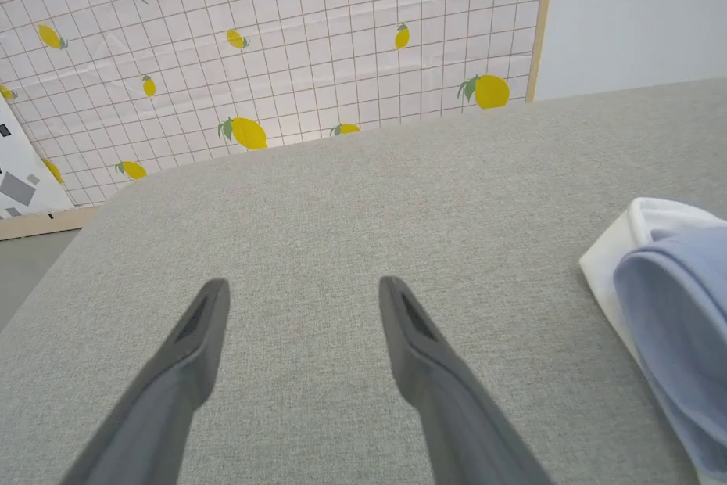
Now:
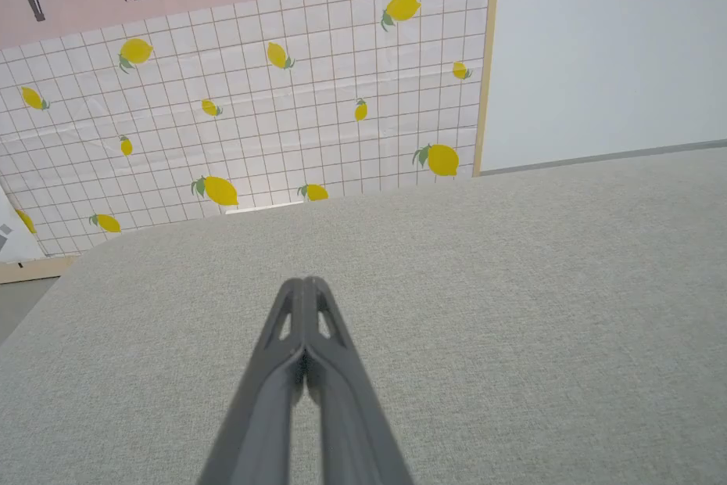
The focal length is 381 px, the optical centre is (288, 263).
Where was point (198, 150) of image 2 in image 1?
[224, 88]
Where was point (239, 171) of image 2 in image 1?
[268, 111]
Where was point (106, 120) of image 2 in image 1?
[127, 57]
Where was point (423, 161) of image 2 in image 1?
[469, 95]
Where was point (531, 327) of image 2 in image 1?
hidden
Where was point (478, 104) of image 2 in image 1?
[537, 27]
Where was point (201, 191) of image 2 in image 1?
[228, 134]
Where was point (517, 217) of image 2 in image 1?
[608, 136]
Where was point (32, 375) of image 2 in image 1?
[69, 315]
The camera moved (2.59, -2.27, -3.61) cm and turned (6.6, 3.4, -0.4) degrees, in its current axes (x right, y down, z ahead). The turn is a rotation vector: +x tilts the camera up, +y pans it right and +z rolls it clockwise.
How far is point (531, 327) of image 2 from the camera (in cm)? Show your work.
Same point in image 1: hidden, so can't triangulate
Depth by eye ≈ 26.6 cm
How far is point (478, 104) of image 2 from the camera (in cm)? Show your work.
Same point in image 1: (537, 27)
Lens distortion: too large to triangulate
Depth by eye ≈ 91.9 cm
